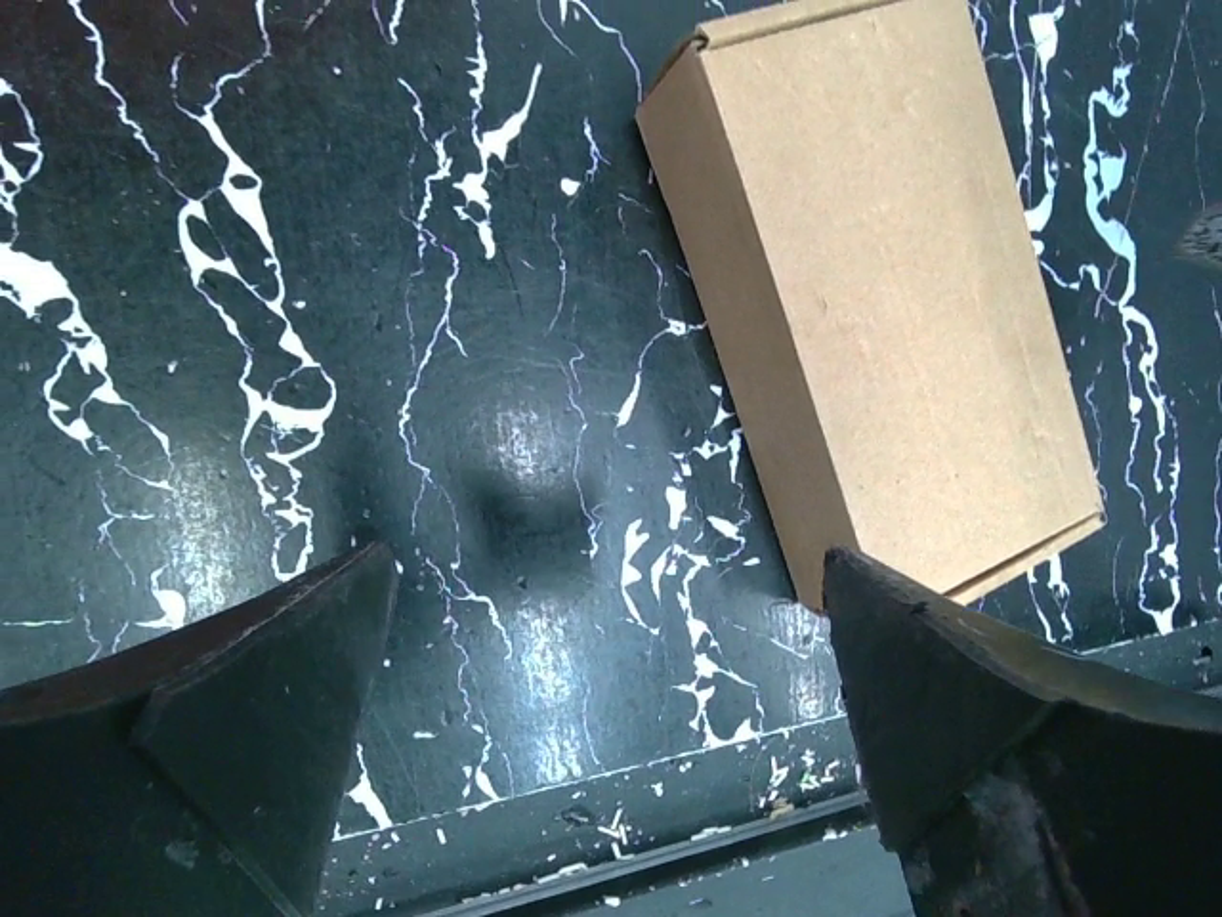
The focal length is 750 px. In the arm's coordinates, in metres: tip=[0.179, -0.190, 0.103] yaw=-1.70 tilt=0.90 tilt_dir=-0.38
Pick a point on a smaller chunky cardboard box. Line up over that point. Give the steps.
Smaller chunky cardboard box: at (825, 144)
Where the gripper would land: (518, 522)
Offset right in the picture ≈ 0.075 m
Offset up in the picture ≈ 0.111 m
Picture right, in the arm's axes = (cos(yaw), sin(yaw)) = (cos(-1.70), sin(-1.70)) = (-0.129, -0.992)
Picture up, in the arm's axes = (-sin(yaw), cos(yaw)) = (0.992, -0.129)
Move = offset right × picture right + offset up × picture up = 0.075 × (-0.129, -0.992) + 0.111 × (0.992, -0.129) = (0.100, -0.089) m
Target = tip + move = (0.179, -0.190) + (0.100, -0.089) = (0.279, -0.279) m
Length of the move = √(0.100² + (-0.089)²) = 0.134 m
Already lined up (within 0.02 m)? 0.134 ≥ 0.02, so no
